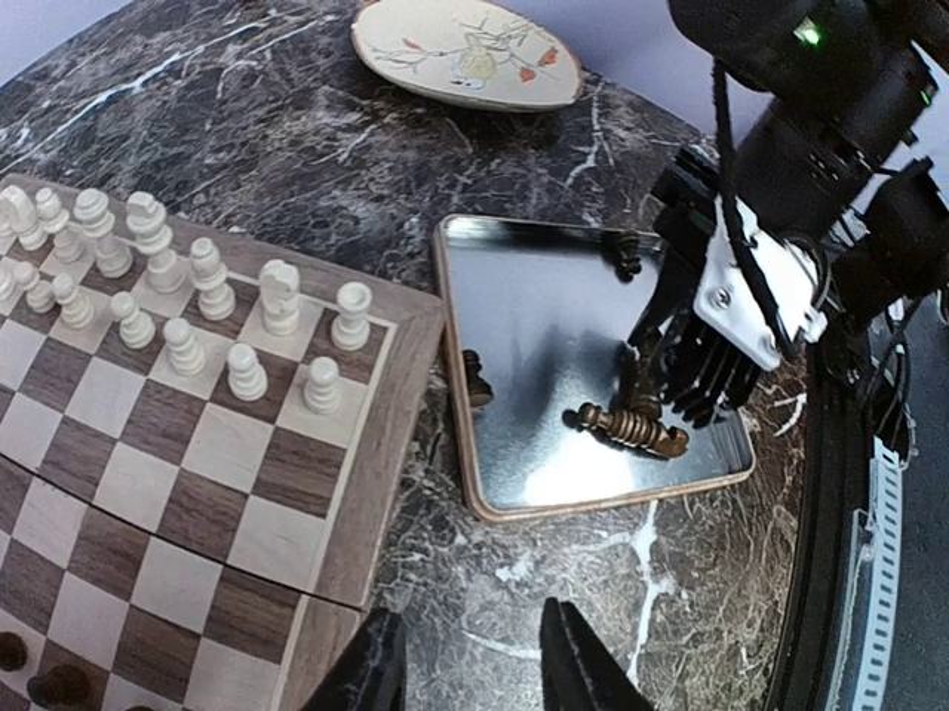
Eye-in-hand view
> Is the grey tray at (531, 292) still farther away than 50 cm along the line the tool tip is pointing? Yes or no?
no
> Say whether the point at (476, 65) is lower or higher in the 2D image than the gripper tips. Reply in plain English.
The point at (476, 65) is higher in the 2D image.
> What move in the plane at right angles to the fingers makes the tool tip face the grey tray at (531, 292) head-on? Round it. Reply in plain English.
To aim the arm at the grey tray at (531, 292), jog it 4 cm right and 0 cm up.
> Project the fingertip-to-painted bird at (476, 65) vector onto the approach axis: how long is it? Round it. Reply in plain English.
The remaining forward travel before the fingers are even with the painted bird at (476, 65) is 38 cm.
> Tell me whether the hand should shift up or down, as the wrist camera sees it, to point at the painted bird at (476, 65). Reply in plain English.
Aiming the end effector at the painted bird at (476, 65) requires, in the camera image, a move up.
